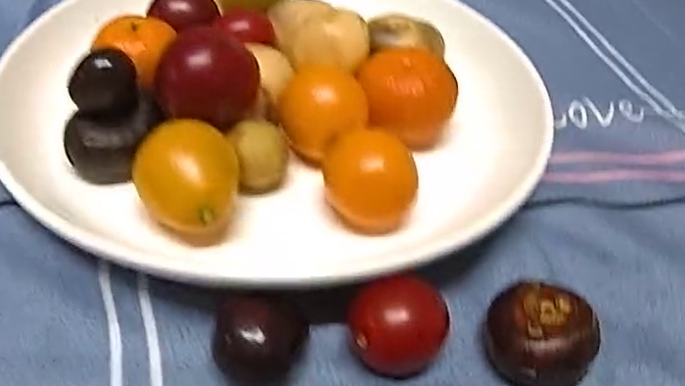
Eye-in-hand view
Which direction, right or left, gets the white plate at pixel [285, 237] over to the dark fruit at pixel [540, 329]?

Right

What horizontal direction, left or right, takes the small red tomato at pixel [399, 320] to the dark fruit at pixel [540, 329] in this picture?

Right

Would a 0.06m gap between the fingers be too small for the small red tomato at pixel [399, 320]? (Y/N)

N

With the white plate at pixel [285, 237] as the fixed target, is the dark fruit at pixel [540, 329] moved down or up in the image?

Up

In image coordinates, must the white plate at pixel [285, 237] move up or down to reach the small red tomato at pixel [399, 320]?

Down

